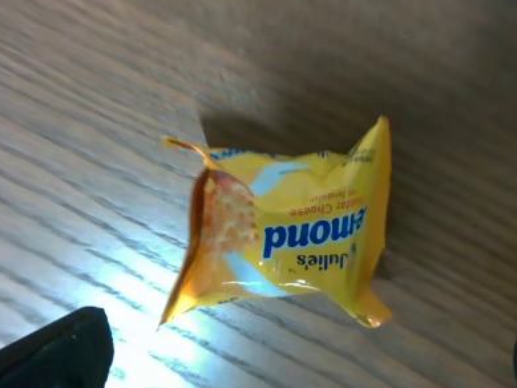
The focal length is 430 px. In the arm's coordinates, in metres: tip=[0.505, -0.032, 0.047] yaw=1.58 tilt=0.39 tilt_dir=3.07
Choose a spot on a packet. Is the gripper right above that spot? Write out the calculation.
Packet: at (287, 211)
Spot straight below the gripper: (304, 301)
Error right in the picture ≈ -0.005 m
Error up in the picture ≈ 0.025 m
Picture right, in the arm's axes = (cos(yaw), sin(yaw)) = (cos(1.58), sin(1.58)) = (-0.009, 1.000)
Picture up, in the arm's axes = (-sin(yaw), cos(yaw)) = (-1.000, -0.009)
Move = error right × picture right + error up × picture up = -0.005 × (-0.009, 1.000) + 0.025 × (-1.000, -0.009) = (-0.025, -0.005) m
Target = tip + move = (0.505, -0.032) + (-0.025, -0.005) = (0.480, -0.037) m
Length of the move = √((-0.025)² + (-0.005)²) = 0.025 m
Lined up (within 0.02 m)? 0.025 ≥ 0.02, so no
